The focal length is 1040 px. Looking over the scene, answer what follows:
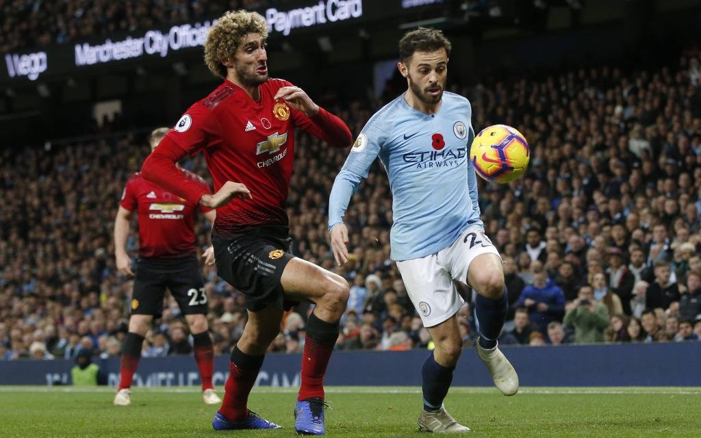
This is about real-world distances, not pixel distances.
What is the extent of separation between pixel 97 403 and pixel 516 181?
8732 mm

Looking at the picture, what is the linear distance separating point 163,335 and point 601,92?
8.87 meters

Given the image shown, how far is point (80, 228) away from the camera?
25.4 m

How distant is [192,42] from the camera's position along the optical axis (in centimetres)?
2348

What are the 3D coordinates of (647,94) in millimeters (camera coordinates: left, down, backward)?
(-4836, -2025, -16906)

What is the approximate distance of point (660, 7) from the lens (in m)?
21.9

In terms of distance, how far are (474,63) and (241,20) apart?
1867 centimetres

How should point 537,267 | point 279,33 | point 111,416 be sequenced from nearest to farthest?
point 111,416, point 537,267, point 279,33

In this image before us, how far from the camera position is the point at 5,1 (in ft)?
100

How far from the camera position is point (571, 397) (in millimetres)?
9359

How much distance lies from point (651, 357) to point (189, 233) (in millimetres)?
5415

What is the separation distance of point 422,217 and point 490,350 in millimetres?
886

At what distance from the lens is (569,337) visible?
43.2 feet

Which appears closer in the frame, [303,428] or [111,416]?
[303,428]

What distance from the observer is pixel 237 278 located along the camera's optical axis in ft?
19.7

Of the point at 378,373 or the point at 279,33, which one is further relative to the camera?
the point at 279,33

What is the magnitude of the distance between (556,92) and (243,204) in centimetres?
1402

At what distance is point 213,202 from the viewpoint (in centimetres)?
556

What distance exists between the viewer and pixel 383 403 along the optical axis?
944cm

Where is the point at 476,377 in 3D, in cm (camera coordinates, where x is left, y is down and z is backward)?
(-162, 204, -1333)

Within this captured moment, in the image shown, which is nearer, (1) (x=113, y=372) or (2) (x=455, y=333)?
(2) (x=455, y=333)

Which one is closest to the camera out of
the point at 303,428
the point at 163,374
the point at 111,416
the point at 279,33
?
the point at 303,428

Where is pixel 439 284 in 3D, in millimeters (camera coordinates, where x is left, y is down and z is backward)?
(-517, 382, -6055)
